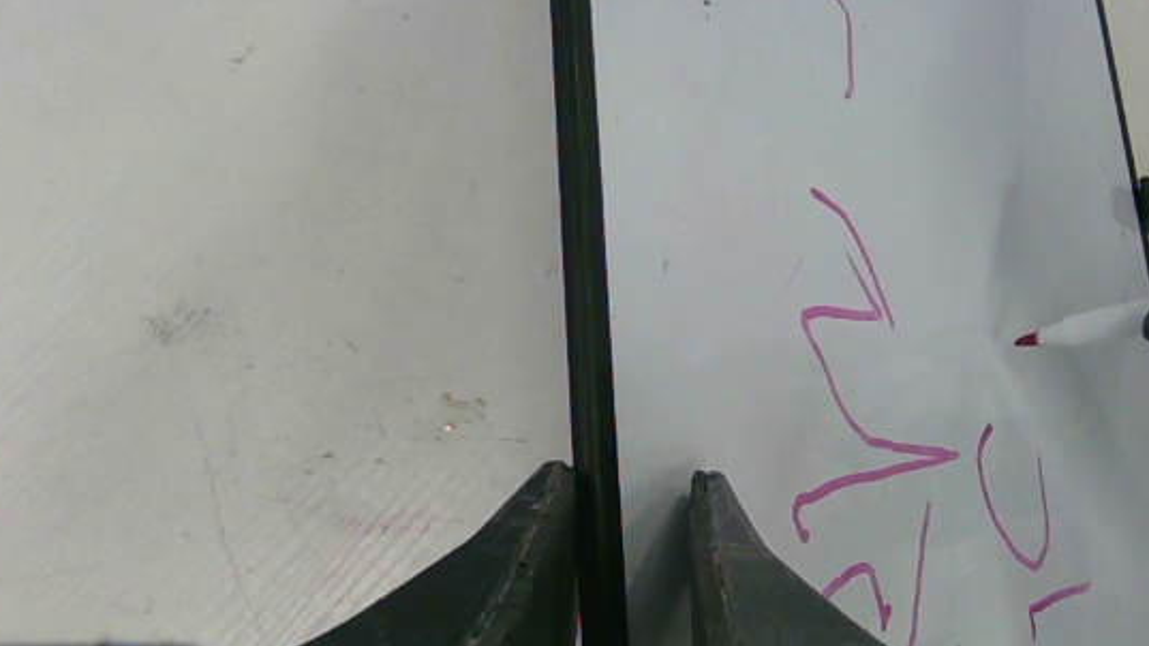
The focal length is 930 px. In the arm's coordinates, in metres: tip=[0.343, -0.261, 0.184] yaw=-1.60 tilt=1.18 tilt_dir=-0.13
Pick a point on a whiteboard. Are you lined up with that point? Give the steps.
Whiteboard: pixel (867, 178)
Going straight down, the gripper lands at: (632, 489)
Offset right in the picture ≈ 0.057 m
Offset up in the picture ≈ 0.077 m
Picture right, in the arm's axes = (cos(yaw), sin(yaw)) = (cos(-1.60), sin(-1.60)) = (-0.029, -1.000)
Picture up, in the arm's axes = (-sin(yaw), cos(yaw)) = (1.000, -0.029)
Move = offset right × picture right + offset up × picture up = 0.057 × (-0.029, -1.000) + 0.077 × (1.000, -0.029) = (0.075, -0.059) m
New position = tip + move = (0.343, -0.261) + (0.075, -0.059) = (0.418, -0.320) m
Length of the move = √(0.075² + (-0.059)²) = 0.095 m
Lined up (within 0.02 m)? 0.095 ≥ 0.02, so no
